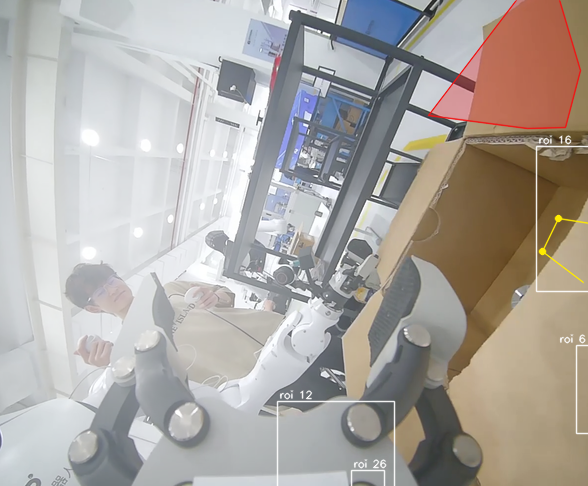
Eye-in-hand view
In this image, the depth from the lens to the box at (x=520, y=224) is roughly 12.9in.
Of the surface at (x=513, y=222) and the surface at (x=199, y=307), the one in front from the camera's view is the surface at (x=513, y=222).
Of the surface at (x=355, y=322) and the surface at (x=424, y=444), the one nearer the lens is the surface at (x=424, y=444).
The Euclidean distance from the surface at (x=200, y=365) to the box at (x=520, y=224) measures 35.9in.
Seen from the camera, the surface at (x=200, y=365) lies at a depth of 31.5in.
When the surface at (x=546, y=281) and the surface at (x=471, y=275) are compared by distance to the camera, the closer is the surface at (x=546, y=281).
